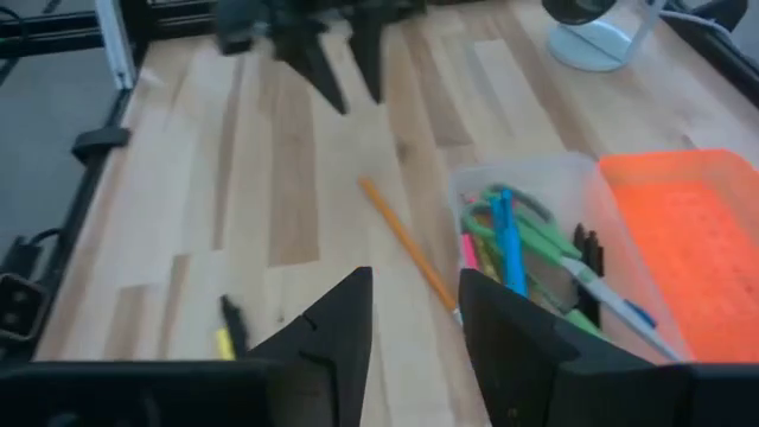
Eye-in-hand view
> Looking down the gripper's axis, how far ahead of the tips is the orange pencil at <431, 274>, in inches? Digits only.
7.5
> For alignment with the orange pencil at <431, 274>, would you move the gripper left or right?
right
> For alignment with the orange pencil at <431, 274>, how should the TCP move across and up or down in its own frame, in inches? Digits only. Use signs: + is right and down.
[1.2, 4.0]
